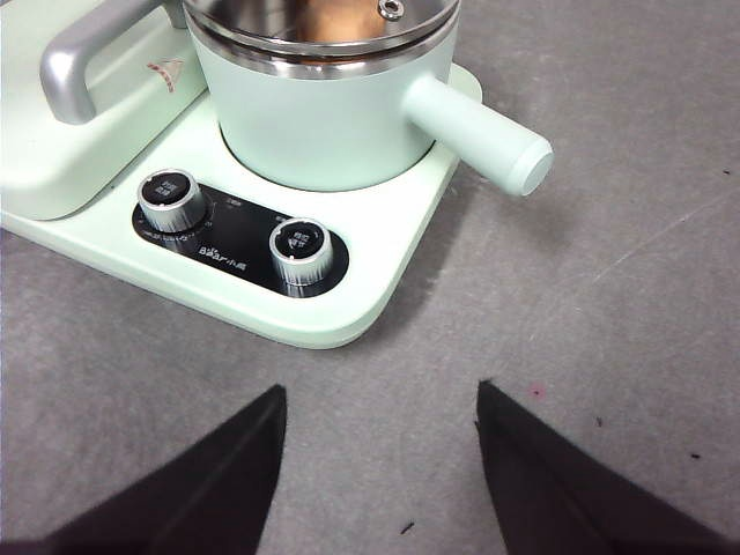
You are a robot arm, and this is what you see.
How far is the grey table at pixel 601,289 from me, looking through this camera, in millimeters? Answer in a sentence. Along the camera's viewing axis, the grey table at pixel 601,289 is 351 mm out.
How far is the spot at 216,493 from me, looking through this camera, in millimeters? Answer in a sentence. Along the camera's viewing axis, the spot at 216,493 is 83 mm out.
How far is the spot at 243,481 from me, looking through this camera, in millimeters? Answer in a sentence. Along the camera's viewing axis, the spot at 243,481 is 93 mm out.
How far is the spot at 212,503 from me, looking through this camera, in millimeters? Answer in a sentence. Along the camera's viewing axis, the spot at 212,503 is 81 mm out.
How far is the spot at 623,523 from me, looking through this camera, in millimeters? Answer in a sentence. Along the camera's viewing axis, the spot at 623,523 is 69 mm out.
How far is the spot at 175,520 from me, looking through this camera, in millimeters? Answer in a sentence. Along the camera's viewing axis, the spot at 175,520 is 71 mm out.
